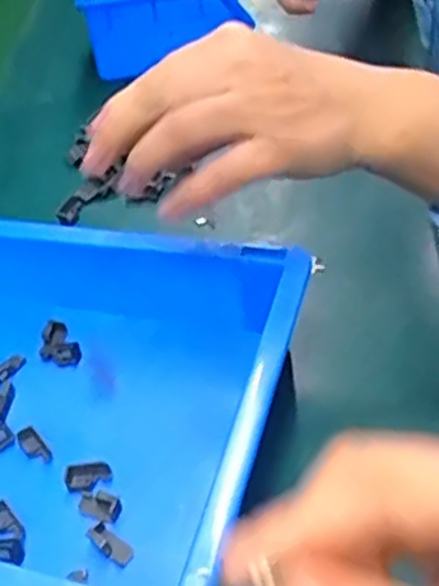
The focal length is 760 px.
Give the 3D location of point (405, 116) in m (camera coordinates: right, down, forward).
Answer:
(0.085, -0.080, 0.370)

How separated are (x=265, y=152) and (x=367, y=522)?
182mm

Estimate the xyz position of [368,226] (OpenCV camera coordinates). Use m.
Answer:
(0.092, -0.041, 0.493)

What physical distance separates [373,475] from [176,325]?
22.3 centimetres

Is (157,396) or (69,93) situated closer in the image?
(157,396)

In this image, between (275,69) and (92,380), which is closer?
(275,69)

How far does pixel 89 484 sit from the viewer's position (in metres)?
0.364

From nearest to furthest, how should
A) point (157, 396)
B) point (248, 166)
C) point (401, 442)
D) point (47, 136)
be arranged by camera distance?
point (401, 442), point (248, 166), point (157, 396), point (47, 136)

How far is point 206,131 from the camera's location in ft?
1.085

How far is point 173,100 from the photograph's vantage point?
33.8 centimetres

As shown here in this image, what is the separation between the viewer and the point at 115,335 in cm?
43.5

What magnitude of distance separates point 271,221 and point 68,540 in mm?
253

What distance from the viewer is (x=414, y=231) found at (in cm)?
48.7

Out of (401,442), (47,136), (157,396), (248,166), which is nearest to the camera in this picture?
(401,442)

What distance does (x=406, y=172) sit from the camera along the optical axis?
14.77 inches

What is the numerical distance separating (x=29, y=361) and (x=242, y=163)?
17.6 centimetres

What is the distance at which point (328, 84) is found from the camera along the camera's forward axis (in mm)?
357

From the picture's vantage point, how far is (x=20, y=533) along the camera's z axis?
13.58 inches

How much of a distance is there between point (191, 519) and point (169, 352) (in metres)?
0.108

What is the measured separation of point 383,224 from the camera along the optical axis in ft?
1.616

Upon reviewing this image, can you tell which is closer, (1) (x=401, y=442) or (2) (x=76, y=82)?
(1) (x=401, y=442)

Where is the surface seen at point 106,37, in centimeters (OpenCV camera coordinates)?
(-9.4, -20.7, 64.4)

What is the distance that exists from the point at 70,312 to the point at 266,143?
0.548ft
